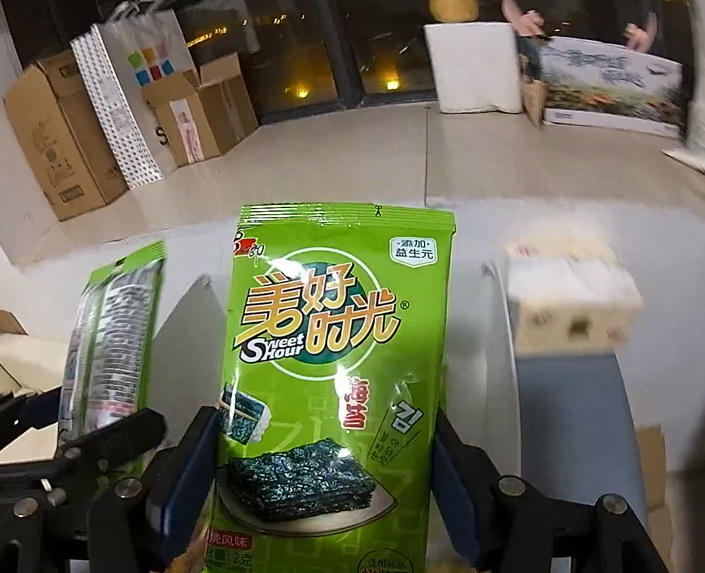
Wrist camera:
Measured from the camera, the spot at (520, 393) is 0.321 m away.
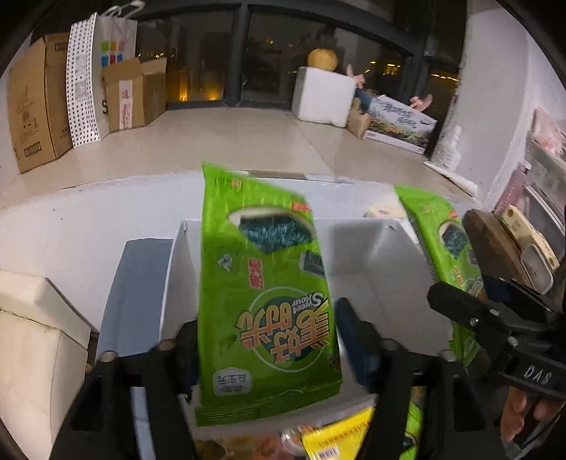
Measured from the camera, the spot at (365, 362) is 0.072 m away.
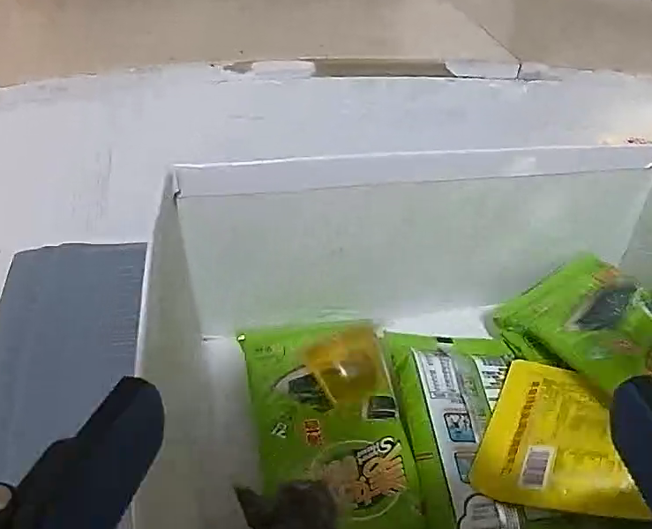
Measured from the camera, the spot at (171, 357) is 0.202 m away.
